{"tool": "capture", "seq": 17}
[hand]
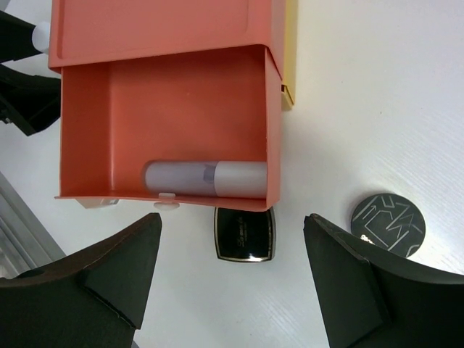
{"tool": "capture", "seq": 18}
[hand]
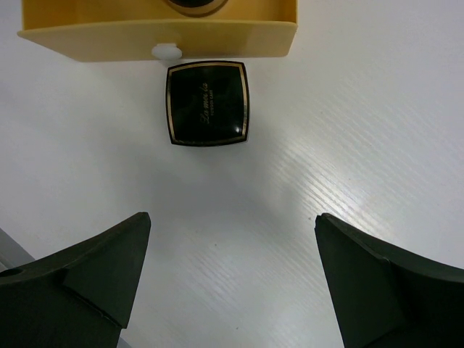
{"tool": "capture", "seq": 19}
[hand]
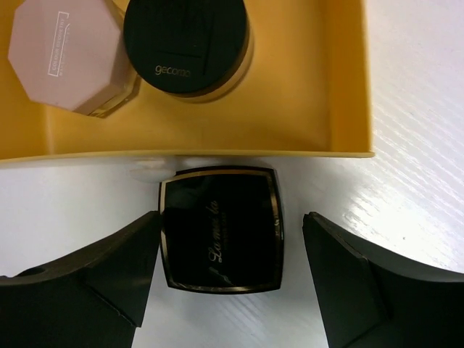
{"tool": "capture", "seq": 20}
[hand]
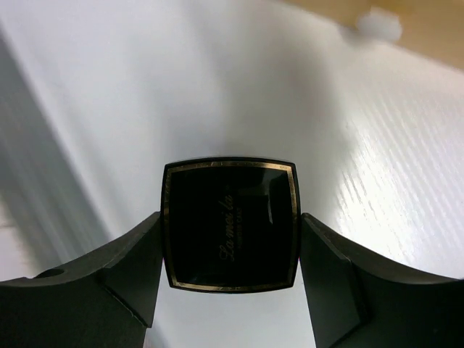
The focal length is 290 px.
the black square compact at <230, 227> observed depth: 128 mm
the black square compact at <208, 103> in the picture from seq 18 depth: 223 mm
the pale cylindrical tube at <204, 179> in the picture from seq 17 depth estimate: 236 mm
